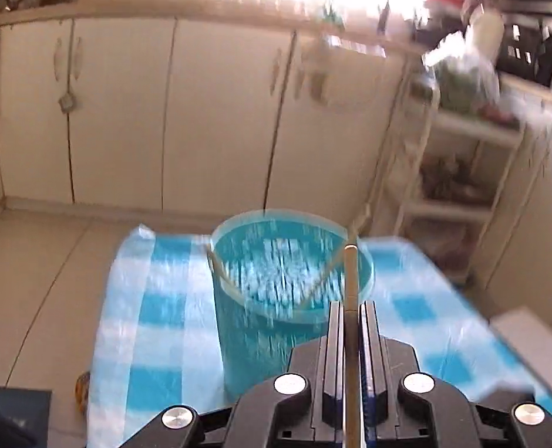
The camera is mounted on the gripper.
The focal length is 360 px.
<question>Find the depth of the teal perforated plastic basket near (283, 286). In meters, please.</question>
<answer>0.349m</answer>
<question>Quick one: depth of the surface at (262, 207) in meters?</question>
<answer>1.284m</answer>
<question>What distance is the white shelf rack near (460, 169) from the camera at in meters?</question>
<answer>1.078m</answer>
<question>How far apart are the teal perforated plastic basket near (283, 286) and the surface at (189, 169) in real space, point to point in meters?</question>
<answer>0.932m</answer>
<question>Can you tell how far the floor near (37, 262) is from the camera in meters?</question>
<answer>1.025m</answer>
